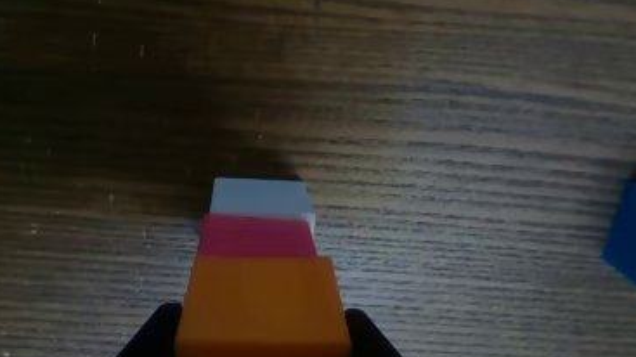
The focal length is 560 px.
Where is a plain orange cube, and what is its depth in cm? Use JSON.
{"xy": [260, 342], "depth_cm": 8.4}
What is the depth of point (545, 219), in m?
0.167
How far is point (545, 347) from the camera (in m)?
0.176
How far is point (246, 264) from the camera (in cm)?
10.4
